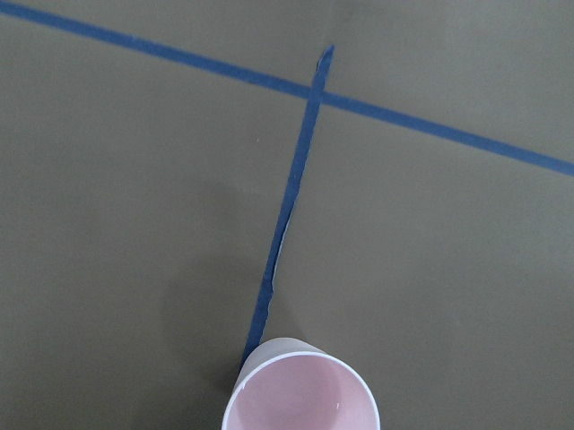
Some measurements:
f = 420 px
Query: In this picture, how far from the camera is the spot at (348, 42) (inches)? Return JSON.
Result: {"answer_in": 12.2}
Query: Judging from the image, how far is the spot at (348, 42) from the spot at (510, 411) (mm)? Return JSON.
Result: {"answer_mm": 296}
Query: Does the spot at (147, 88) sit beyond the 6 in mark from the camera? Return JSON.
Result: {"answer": true}
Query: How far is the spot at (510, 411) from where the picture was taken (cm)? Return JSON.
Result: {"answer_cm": 30.2}
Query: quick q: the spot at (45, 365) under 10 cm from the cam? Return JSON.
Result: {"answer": false}
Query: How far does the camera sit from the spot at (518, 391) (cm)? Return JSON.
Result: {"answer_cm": 30.4}
